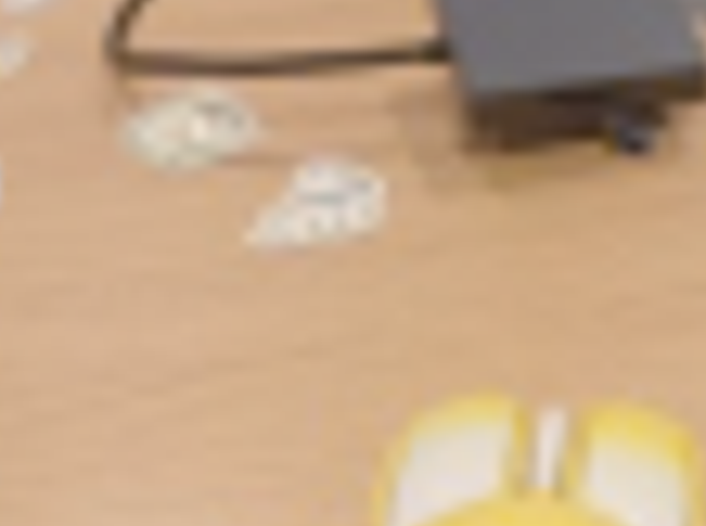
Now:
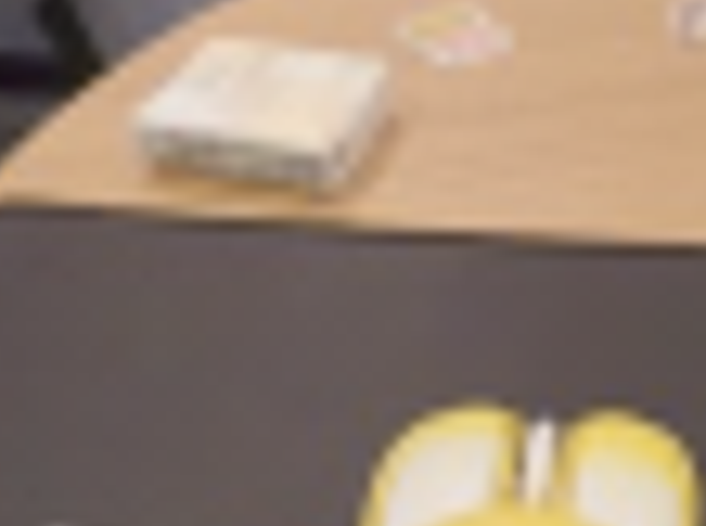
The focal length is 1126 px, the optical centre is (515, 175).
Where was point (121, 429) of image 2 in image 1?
out of view
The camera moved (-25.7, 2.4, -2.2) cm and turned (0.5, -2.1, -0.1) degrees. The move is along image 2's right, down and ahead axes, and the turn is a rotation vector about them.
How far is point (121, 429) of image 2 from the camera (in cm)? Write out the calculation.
Match in image 1: out of view, so can't triangulate
Depth: about 24.1 cm
